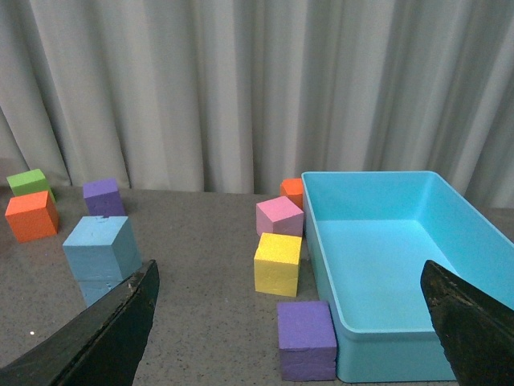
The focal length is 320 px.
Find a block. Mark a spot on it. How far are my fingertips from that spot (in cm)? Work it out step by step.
Where the fingertips would meet: pixel (282, 268), depth ≈ 10.0 cm
Block: pixel (307, 345), depth ≈ 32.3 cm
Forward = object depth - fingertip depth = 32.3 - 10.0 = 22.3 cm
Right of the fingertips ≈ 4.3 cm
Down from the fingertips ≈ 12.8 cm
Straight-line distance = sqrt(forward^2 + right^2 + down^2) = sqrt(22.3^2 + 4.3^2 + 12.8^2) = 26.1 cm
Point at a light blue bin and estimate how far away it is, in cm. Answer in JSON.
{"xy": [375, 224], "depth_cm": 60.1}
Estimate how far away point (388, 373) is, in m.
0.334
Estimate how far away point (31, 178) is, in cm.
63.7
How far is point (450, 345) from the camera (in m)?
0.086
